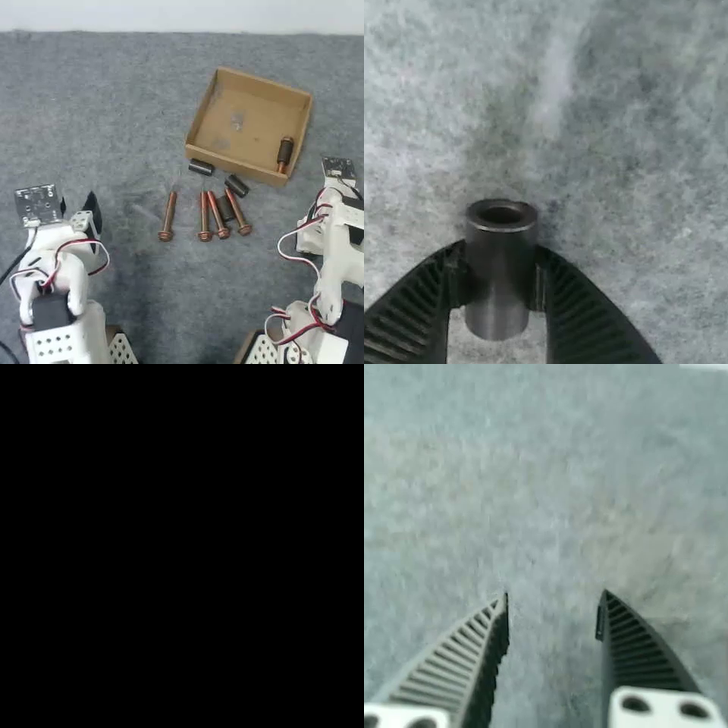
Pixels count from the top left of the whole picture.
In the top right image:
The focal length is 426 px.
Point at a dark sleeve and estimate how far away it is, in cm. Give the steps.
Pixel: (498, 287)
Endpoints: (501, 199), (501, 340)
Size in pixels = 340 - 199 = 141 px
True size ~ 3.9 cm
Depth = focal length * true size / size in pixels = 426 * 3.9 / 141 = 11.8 cm
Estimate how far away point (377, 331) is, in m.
0.091
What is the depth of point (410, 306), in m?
0.099
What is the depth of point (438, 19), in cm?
10.2
